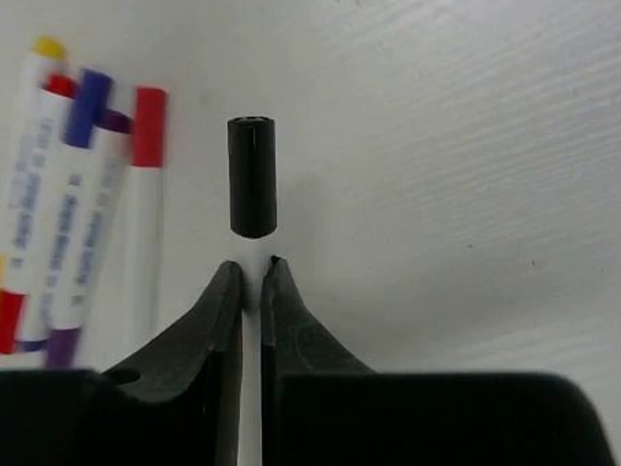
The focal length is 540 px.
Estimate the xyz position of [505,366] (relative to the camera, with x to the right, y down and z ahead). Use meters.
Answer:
(0.068, 0.047, 0.197)

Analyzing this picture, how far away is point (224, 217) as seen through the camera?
0.681ft

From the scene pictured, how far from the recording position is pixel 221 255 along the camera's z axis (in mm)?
211

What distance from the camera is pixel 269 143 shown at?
0.135m

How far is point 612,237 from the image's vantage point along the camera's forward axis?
0.183m

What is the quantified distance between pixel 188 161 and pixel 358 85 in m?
0.070

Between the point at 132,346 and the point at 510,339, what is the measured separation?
14.6cm

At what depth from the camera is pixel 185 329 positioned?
9.6 cm

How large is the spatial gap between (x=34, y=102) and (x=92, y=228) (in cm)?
5.5

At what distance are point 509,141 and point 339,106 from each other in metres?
0.059

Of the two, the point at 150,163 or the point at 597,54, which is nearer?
the point at 597,54

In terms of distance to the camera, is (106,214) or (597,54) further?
(106,214)

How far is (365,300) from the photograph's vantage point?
0.202 metres

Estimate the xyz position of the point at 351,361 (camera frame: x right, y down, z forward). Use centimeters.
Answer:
(0.6, 1.9, 8.3)

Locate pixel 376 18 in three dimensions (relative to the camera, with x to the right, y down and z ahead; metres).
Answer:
(0.023, -0.074, 0.185)

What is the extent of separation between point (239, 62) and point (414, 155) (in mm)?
72

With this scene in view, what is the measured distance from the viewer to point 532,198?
0.608 feet

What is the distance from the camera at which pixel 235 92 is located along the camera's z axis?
198 mm

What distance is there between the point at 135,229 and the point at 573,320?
16.3 centimetres

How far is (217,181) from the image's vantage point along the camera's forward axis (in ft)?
0.674

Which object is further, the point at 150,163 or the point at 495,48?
the point at 150,163
